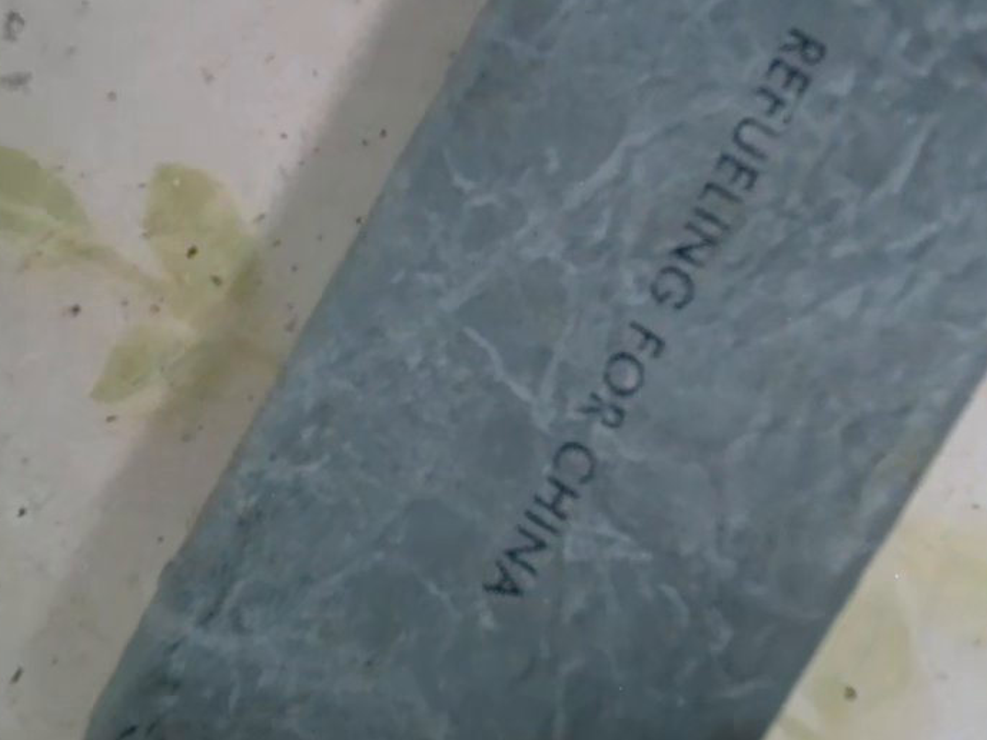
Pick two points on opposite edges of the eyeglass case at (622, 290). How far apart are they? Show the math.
Physical size ≈ 6.5 cm
Opposite edges: (400, 159), (926, 471)
Size in the image = sqrt((926 - 400)^2 + (471 - 159)^2) = 612 px
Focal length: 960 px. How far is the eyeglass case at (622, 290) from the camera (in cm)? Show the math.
Depth = focal length * physical size / size in the image = 960 * 6.5 / 612 = 10.2 cm
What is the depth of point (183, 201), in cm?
14.3
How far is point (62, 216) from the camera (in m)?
0.144
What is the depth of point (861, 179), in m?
0.103
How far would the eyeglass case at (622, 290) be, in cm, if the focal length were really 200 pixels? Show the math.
Depth = focal length * physical size / size in the image = 200 * 6.5 / 612 = 2.1 cm
